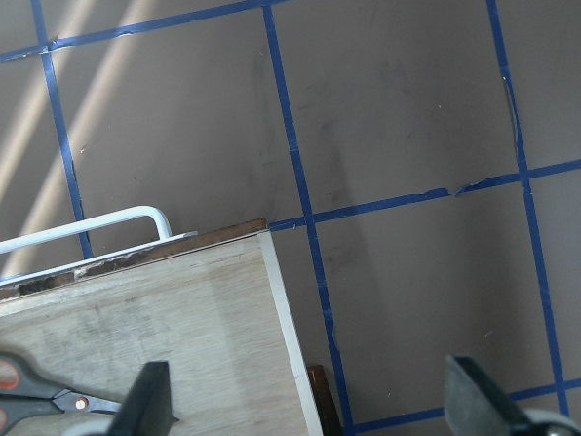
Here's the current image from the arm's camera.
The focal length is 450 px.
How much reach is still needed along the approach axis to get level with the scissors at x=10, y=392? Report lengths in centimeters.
19.3 centimeters
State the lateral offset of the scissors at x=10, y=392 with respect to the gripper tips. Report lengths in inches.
8.9 inches to the left
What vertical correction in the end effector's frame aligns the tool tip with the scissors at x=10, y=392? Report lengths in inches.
4.6 inches down
